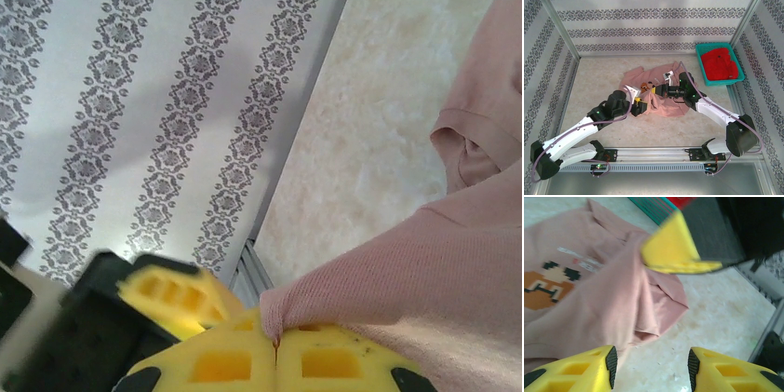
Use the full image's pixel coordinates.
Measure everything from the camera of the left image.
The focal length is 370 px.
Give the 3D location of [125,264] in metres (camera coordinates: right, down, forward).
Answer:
(-0.071, 0.036, 0.194)

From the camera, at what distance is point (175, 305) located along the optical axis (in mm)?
170

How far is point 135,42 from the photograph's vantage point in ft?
1.986

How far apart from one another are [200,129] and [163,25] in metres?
0.183

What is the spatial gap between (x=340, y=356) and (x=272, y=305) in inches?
0.72

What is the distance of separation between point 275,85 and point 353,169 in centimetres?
28.6

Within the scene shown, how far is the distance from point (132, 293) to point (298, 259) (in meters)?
0.414

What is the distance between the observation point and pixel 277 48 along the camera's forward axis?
0.672m

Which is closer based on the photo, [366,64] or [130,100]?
[366,64]

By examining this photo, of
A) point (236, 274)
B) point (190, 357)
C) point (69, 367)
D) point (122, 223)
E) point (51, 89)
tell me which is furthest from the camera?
point (236, 274)

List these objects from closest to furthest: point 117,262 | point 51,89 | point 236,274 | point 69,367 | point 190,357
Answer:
1. point 190,357
2. point 69,367
3. point 117,262
4. point 51,89
5. point 236,274

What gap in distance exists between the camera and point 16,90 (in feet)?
1.908

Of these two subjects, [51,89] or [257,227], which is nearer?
[51,89]

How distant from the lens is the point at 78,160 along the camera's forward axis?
0.644 m

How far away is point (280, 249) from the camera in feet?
2.082

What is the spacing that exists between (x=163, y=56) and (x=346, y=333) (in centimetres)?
63.6

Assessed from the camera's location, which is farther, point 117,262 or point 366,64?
point 366,64

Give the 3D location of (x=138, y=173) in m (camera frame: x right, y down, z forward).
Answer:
(-0.225, -0.041, 0.680)

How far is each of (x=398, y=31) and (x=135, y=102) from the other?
43.6 centimetres

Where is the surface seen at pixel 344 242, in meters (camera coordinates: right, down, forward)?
(0.108, 0.060, 0.468)

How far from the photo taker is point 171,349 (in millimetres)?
72

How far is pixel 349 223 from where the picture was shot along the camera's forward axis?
0.469m

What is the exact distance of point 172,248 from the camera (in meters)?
0.750
